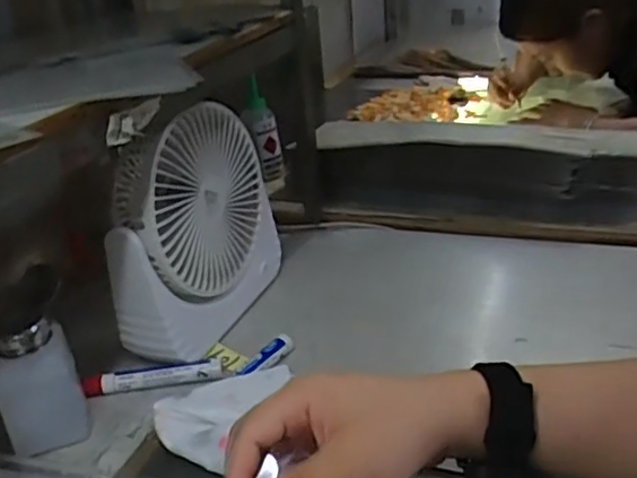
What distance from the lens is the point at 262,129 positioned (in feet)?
3.304

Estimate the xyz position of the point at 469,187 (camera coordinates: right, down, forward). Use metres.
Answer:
(0.178, -0.061, 0.791)

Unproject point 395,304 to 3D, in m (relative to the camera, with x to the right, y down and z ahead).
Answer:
(0.076, 0.064, 0.655)

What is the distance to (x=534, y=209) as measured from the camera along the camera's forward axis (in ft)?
2.554

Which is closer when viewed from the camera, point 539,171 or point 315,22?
point 539,171

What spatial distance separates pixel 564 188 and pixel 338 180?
278 mm

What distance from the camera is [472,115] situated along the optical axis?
1.407 meters

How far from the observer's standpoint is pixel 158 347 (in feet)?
1.837

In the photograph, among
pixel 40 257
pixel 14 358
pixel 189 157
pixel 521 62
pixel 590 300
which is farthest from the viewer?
pixel 521 62

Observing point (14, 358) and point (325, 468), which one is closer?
point (325, 468)

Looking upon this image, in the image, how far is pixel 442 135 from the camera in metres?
0.854

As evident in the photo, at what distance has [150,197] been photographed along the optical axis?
1.686ft

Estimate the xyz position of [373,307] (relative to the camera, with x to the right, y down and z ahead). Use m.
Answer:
(0.053, 0.067, 0.650)

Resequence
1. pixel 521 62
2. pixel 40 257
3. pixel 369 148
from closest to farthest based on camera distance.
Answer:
pixel 40 257, pixel 369 148, pixel 521 62

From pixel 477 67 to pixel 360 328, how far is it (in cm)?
132.4

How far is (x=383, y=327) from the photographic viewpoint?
0.627 metres

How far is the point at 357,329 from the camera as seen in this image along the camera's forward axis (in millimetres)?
624

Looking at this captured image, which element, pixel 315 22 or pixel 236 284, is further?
pixel 315 22

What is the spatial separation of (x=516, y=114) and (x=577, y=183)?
649 mm

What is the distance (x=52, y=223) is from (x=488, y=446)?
530 millimetres

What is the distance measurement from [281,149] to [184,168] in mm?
465

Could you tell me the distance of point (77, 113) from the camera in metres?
0.394

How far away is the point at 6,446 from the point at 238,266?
24.8cm
